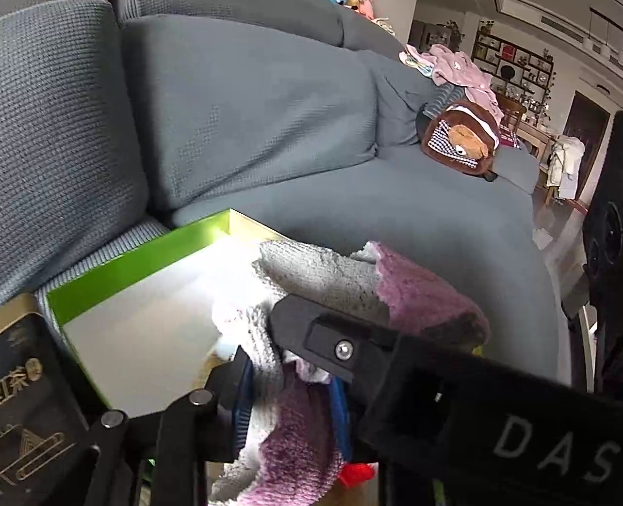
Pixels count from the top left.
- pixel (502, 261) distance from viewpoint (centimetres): 45
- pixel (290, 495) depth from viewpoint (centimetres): 8
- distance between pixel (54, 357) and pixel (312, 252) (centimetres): 14
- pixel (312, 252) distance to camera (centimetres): 13
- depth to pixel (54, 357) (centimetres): 10
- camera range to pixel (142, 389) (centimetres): 16
